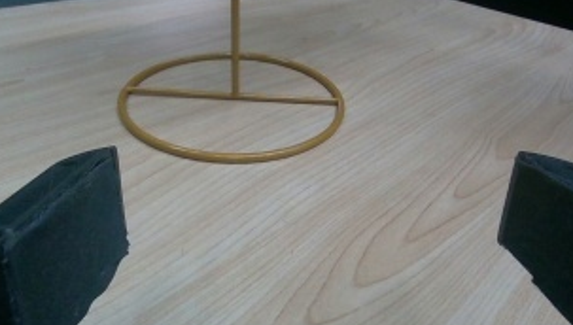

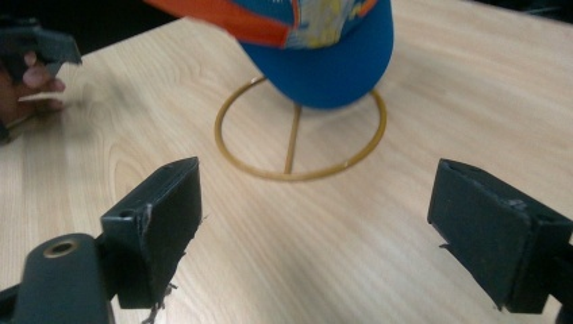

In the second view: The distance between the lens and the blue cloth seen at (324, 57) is 23.4 cm.
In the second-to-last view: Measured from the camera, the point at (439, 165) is 25.1 cm away.
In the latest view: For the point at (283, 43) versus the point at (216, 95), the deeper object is the point at (216, 95).
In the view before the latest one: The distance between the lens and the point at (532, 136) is 28.9 cm.
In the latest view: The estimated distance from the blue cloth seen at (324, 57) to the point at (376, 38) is 4.9 cm.
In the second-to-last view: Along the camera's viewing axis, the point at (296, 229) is 19.7 cm out.
